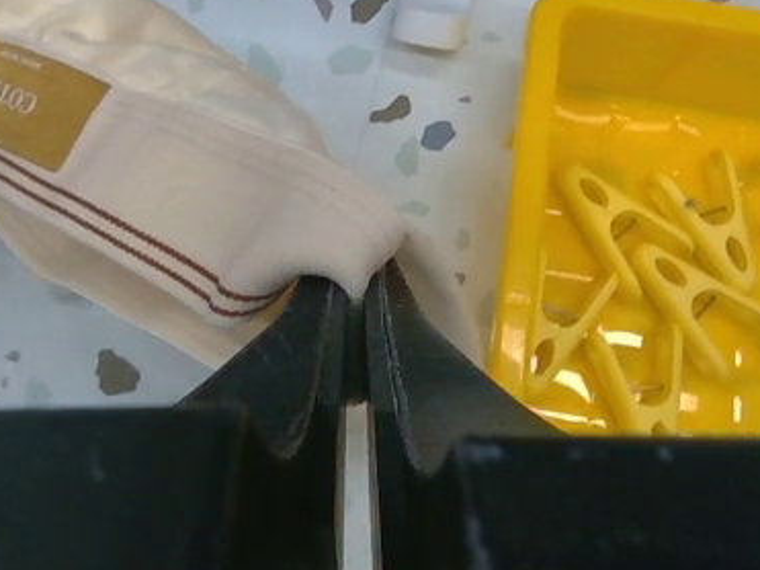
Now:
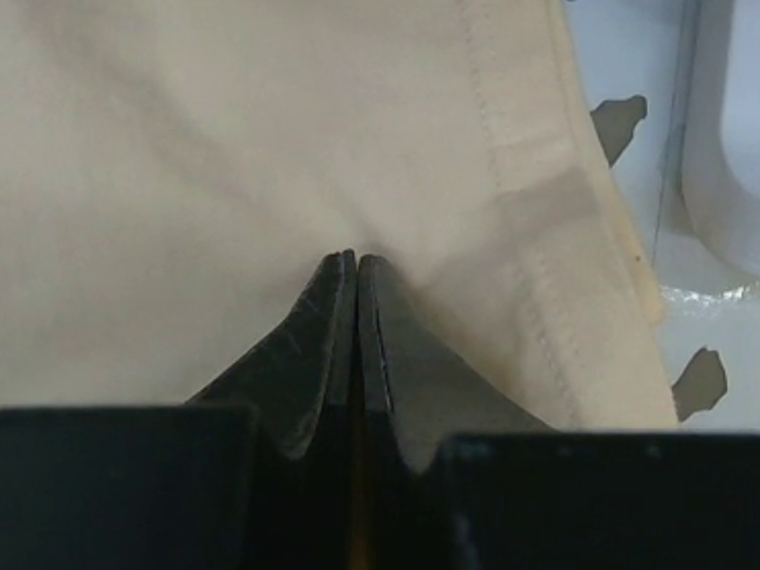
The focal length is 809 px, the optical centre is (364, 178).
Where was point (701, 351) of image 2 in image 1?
[400, 96]
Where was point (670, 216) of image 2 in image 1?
[389, 39]
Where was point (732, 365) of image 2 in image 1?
[413, 102]
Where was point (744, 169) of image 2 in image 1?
[405, 3]
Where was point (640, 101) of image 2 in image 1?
out of view
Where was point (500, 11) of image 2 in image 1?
out of view
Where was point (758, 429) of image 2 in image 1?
on the gripper
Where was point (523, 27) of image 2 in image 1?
out of view
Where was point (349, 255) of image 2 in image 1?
moved
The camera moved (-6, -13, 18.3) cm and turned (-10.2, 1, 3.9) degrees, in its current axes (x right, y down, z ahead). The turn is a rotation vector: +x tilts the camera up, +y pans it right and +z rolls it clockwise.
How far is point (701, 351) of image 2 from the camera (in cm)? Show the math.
In image 1: (400, 96)
Lens distortion: small
Without the rotation = (400, 96) rotated by (10.2, -1, -3.9) degrees = (376, -55)
Shift in y = -55 - 351 = -406 px
Pixels from centre = -55 - 178 = -233 px
Depth = (focal length * move down - pixels from centre * move ahead) / shift = (809 * (-13) - (-233) * 18.3) / (-406) = (-10517 - (-4263.9)) / (-406) = -6253.1 / (-406) = 15.4 cm
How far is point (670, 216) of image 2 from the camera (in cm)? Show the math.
In image 1: (389, 39)
Lens distortion: small
Without the rotation = (389, 39) rotated by (10.2, -1, -3.9) degrees = (361, -116)
Shift in y = -116 - 216 = -332 px
Pixels from centre = -116 - 178 = -294 px
Depth = (focal length * move down - pixels from centre * move ahead) / shift = (809 * (-13) - (-294) * 18.3) / (-332) = (-10517 - (-5380.2)) / (-332) = -5136.8 / (-332) = 15.5 cm
